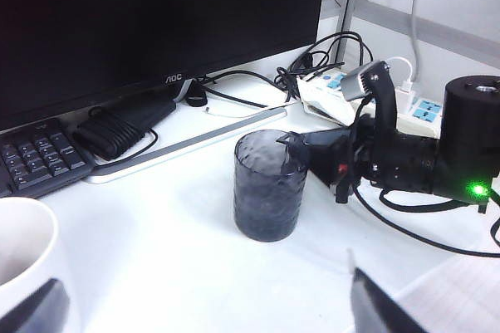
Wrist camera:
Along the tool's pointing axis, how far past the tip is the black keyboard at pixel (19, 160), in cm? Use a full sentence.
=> Depth-wise, along the approach, the black keyboard at pixel (19, 160) lies in front of the fingers by 31.6 cm.
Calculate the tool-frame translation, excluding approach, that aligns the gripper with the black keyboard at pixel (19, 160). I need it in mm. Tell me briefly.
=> Move the gripper 260 mm left and 169 mm down.
